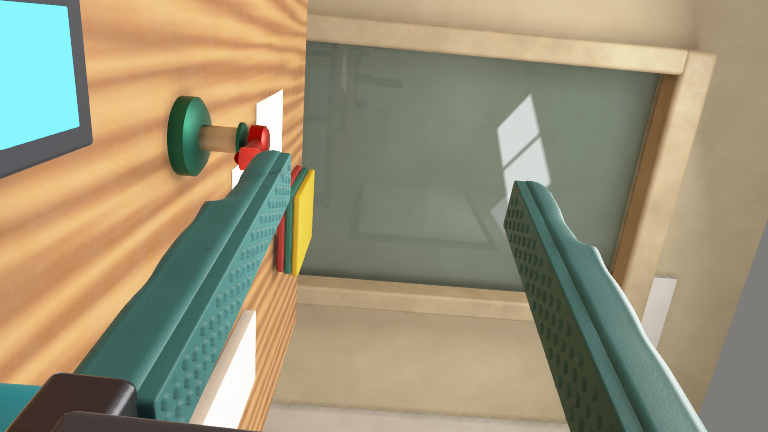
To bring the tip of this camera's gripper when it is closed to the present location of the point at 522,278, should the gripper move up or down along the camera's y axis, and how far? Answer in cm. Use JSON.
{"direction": "down", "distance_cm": 2.6}

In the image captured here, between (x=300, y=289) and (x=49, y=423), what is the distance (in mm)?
2839

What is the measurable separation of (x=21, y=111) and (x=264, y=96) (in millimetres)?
964

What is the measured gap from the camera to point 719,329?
3.162 m

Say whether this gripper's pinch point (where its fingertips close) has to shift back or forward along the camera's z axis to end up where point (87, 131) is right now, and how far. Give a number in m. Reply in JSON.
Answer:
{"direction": "forward", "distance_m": 0.197}

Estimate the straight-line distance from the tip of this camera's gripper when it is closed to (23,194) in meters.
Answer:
0.365

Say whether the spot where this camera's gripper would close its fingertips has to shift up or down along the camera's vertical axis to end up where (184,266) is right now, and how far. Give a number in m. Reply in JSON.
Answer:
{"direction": "down", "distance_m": 0.019}

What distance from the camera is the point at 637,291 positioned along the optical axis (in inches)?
112.68

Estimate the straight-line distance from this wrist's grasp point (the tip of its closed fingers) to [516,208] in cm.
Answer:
3.7

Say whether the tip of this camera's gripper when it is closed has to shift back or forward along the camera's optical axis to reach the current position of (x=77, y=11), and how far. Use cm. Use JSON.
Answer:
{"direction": "forward", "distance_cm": 17.3}

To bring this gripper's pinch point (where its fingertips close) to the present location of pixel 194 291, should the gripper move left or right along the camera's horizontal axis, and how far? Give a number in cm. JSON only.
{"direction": "left", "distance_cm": 4.1}

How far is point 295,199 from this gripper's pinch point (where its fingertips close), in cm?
131.1

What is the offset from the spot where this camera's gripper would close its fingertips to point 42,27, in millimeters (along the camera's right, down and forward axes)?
(-206, -102, 137)

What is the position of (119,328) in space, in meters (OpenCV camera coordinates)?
(-0.044, 0.019, 0.087)

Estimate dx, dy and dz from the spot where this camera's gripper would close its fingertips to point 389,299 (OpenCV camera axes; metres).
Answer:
(0.025, 0.471, 2.704)

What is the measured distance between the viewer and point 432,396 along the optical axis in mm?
3317

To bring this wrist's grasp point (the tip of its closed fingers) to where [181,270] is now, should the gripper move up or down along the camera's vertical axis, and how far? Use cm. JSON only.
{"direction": "down", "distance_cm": 1.9}

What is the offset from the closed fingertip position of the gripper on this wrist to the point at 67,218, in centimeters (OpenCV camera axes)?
(-28.6, 1.1, 29.2)

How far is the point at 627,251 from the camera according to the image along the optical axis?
2.835 meters

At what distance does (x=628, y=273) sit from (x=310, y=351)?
6.234 feet
